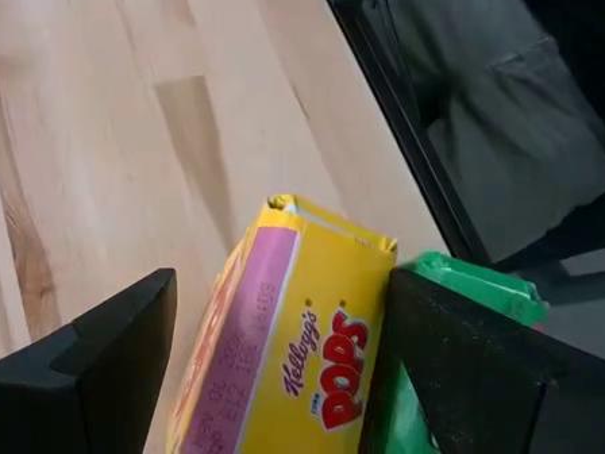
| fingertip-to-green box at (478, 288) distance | 5 cm |
